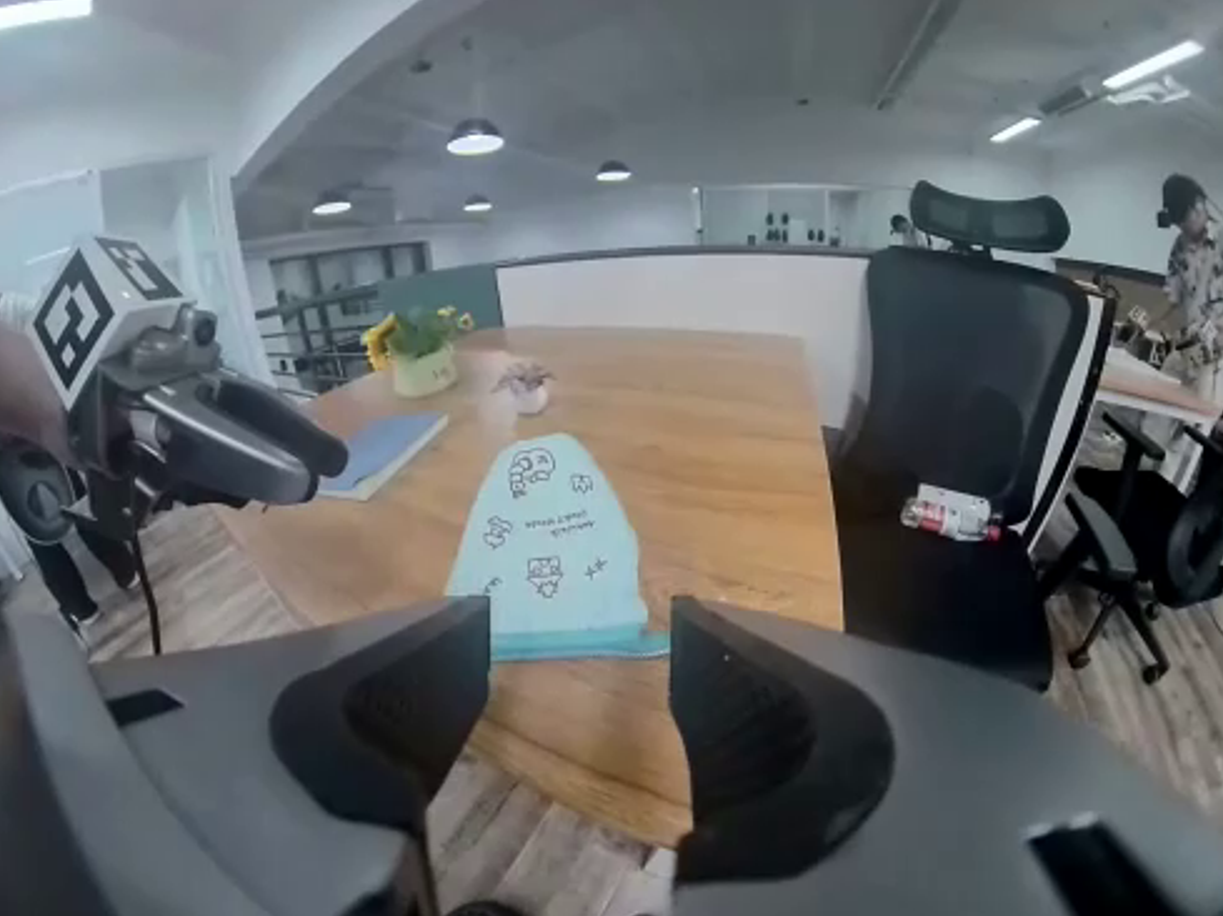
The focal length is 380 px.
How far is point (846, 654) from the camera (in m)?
0.050
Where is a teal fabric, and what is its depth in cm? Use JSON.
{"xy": [546, 541], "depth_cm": 25.9}
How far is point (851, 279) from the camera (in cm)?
75.8
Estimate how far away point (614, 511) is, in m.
0.277
